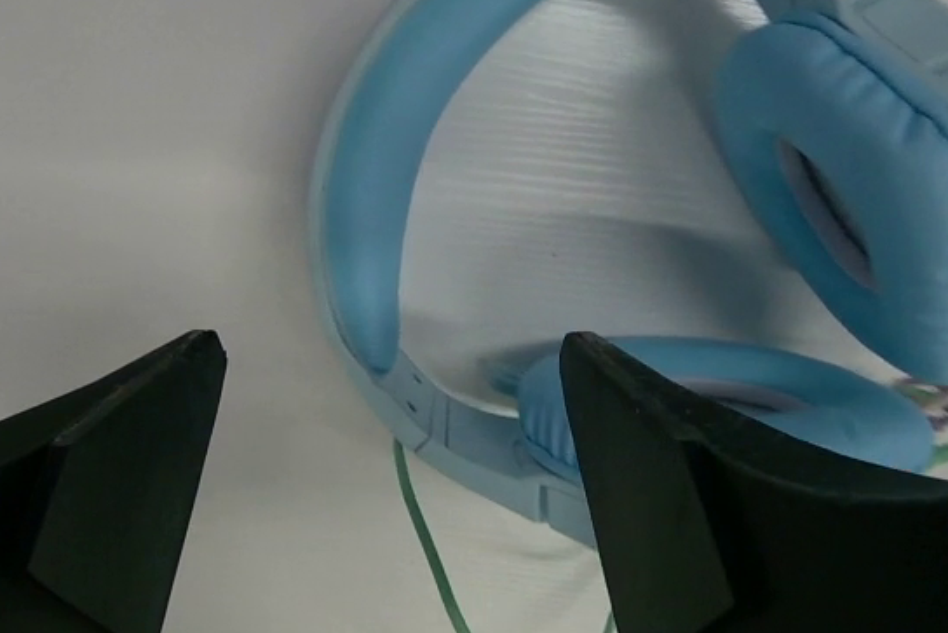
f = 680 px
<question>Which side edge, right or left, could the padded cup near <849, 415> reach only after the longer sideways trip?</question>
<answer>left</answer>
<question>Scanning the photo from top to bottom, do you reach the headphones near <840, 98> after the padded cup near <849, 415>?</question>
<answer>no</answer>
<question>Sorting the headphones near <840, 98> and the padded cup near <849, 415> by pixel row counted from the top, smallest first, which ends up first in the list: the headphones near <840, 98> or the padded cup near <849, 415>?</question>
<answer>the headphones</answer>
